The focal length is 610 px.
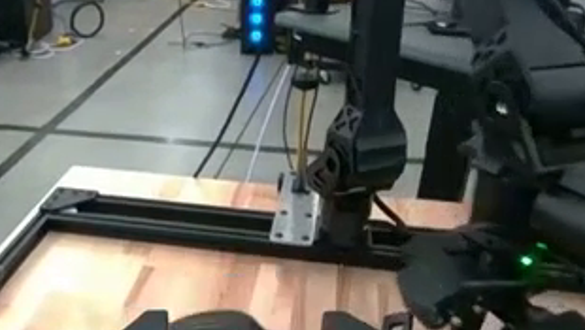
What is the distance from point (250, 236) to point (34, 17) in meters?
4.004

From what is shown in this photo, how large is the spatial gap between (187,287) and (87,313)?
0.112 meters

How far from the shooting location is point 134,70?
3.904 meters

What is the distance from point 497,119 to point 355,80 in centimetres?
18.7

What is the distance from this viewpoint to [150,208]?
0.771 m

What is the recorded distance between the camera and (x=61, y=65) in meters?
3.955

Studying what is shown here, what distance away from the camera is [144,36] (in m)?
4.607

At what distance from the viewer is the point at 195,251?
71.4 cm

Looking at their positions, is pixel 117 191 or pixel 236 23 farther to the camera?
pixel 236 23

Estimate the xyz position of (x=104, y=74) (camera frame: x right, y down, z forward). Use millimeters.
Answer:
(-1193, -577, 3809)

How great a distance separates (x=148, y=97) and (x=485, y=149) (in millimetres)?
3203

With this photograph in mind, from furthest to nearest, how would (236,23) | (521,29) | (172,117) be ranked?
(236,23)
(172,117)
(521,29)

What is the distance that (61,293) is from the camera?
0.622m

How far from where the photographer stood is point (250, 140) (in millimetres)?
3081

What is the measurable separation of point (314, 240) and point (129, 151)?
7.629ft

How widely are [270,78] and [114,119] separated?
3.597ft

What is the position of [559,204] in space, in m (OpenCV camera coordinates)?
(0.180, 0.029, 0.453)

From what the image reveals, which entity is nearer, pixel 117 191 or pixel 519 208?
pixel 519 208

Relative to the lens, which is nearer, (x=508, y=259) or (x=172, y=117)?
(x=508, y=259)

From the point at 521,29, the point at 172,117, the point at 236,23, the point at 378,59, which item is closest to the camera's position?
the point at 521,29

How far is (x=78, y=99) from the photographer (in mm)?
3438

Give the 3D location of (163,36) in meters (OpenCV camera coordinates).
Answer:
(-0.986, -0.965, 4.630)

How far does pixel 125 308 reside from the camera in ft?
1.999
